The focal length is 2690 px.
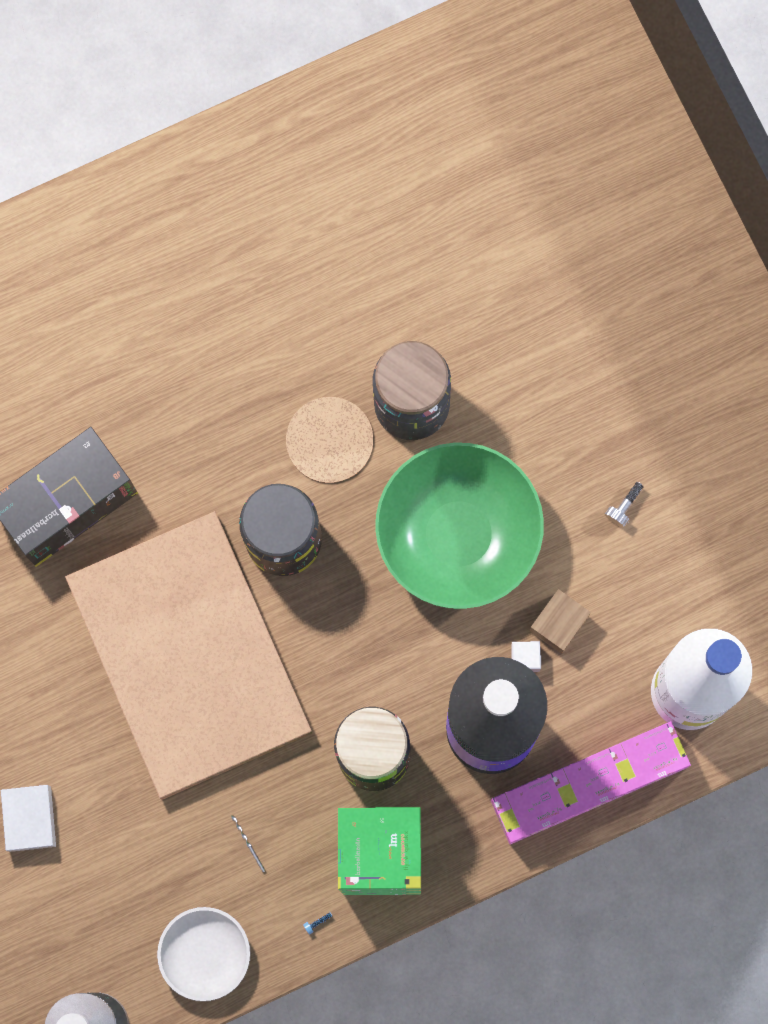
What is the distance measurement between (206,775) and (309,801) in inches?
4.10

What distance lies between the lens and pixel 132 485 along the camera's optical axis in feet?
8.61

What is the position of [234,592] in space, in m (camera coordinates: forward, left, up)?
(2.631, 0.146, -0.079)

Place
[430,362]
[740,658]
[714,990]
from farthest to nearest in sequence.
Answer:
[714,990]
[430,362]
[740,658]

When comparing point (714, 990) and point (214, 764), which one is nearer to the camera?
point (214, 764)

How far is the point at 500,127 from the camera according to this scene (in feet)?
8.96

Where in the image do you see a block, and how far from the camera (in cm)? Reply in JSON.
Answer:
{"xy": [28, 818], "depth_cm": 259.4}

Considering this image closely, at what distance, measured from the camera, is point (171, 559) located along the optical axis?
2.64 metres

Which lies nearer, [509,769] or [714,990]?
[509,769]

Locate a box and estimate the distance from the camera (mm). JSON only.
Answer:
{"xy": [188, 655], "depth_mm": 2621}

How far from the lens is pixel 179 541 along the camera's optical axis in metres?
2.64

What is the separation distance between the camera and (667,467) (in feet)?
8.76

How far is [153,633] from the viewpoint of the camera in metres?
2.62

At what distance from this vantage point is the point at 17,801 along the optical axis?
8.521 ft

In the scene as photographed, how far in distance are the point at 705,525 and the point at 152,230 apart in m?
0.63

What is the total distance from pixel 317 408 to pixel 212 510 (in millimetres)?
146

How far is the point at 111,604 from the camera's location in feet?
8.63

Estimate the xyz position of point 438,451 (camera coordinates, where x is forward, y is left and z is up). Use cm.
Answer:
(262.6, -5.3, 5.9)

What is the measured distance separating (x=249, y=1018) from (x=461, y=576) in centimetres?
90.5
